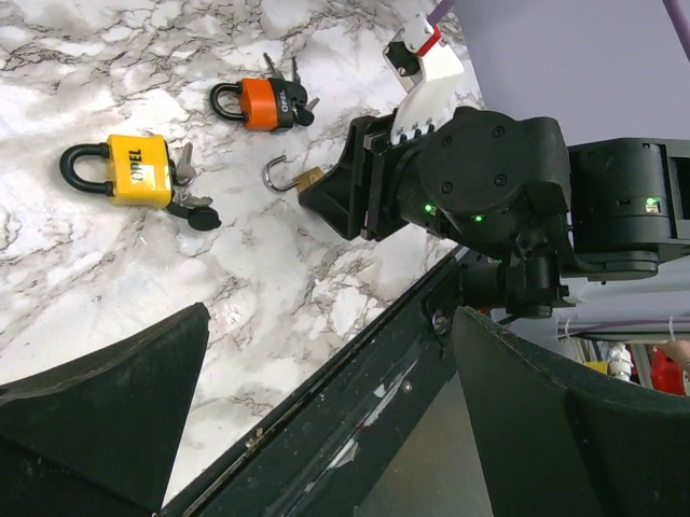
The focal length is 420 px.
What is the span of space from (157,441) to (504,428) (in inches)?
3.53

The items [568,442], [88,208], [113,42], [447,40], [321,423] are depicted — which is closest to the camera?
[568,442]

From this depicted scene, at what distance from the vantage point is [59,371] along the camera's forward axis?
0.291 feet

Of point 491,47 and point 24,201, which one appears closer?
point 24,201

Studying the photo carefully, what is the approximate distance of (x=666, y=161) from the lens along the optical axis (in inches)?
9.58

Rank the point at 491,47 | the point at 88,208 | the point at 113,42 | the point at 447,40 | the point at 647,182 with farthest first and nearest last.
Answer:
1. the point at 491,47
2. the point at 447,40
3. the point at 113,42
4. the point at 88,208
5. the point at 647,182

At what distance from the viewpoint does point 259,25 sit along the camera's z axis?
39.8 cm

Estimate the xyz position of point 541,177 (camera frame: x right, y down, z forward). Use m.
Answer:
(0.093, -0.041, 0.201)

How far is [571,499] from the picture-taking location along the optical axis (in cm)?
7.3

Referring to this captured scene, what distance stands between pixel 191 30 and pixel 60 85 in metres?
0.120

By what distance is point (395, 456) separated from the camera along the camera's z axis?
46.0 cm

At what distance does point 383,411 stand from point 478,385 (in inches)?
14.04

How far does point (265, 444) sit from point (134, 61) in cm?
32.1

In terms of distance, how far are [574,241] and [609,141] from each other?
0.206 ft

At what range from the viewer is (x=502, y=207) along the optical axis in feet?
0.699

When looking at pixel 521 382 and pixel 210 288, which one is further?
pixel 210 288

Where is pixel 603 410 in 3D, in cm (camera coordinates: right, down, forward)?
(3.9, 2.2, 6.4)

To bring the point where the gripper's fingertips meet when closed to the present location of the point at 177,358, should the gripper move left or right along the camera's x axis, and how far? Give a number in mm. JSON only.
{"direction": "left", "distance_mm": 44}

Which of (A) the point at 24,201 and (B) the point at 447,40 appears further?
(B) the point at 447,40

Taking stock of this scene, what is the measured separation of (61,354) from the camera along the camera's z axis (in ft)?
0.856

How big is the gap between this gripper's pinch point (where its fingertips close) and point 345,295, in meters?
0.291

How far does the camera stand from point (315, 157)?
431mm

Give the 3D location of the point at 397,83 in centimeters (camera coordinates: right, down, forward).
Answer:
(6.4, -23.4, 54.6)

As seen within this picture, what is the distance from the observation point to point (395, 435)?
46.4cm

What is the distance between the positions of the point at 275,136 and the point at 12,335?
0.845 ft

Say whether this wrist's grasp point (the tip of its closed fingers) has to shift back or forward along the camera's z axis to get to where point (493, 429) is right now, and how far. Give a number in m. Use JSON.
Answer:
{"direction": "back", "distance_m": 0.038}

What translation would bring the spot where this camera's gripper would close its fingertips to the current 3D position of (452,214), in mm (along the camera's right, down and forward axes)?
(62, -45, 76)
